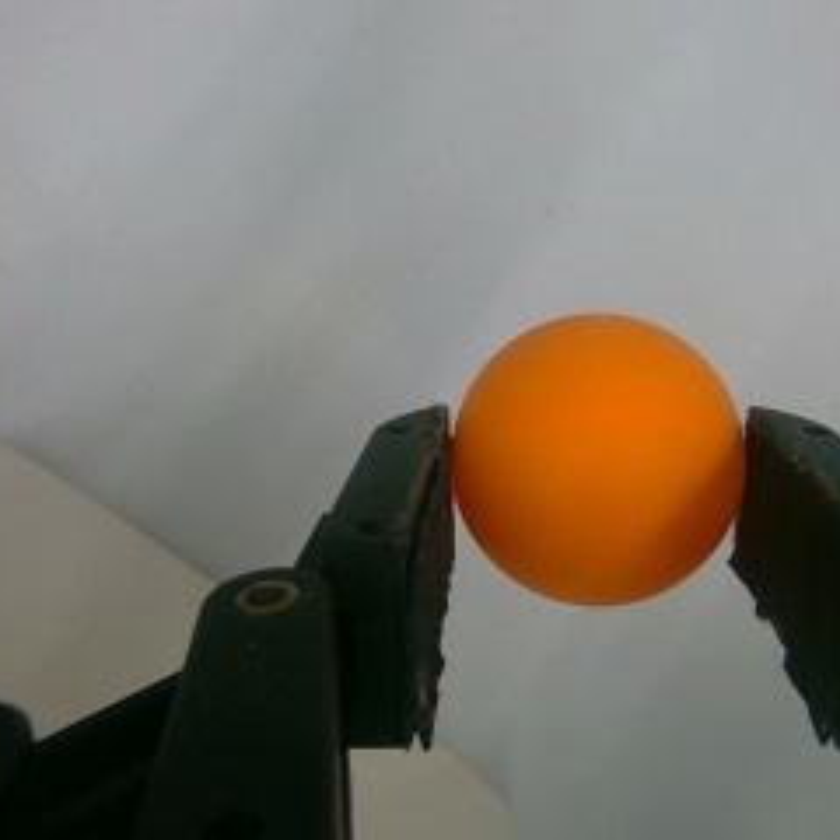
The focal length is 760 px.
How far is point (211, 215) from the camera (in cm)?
28.2
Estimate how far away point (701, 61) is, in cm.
28.6
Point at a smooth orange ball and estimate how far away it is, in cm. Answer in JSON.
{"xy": [596, 428], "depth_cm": 8.2}
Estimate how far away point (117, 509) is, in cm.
27.8
